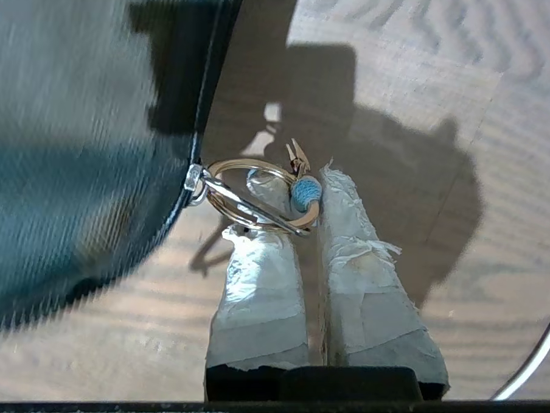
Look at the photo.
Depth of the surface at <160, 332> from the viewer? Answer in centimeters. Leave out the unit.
31.5
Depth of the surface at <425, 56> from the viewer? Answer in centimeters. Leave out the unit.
26.0
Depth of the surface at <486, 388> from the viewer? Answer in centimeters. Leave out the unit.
39.4
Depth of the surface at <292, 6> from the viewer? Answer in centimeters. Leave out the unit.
23.5
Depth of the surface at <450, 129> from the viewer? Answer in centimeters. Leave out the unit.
28.2
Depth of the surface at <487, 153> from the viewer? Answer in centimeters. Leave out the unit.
29.3
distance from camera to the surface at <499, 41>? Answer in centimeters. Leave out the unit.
26.3
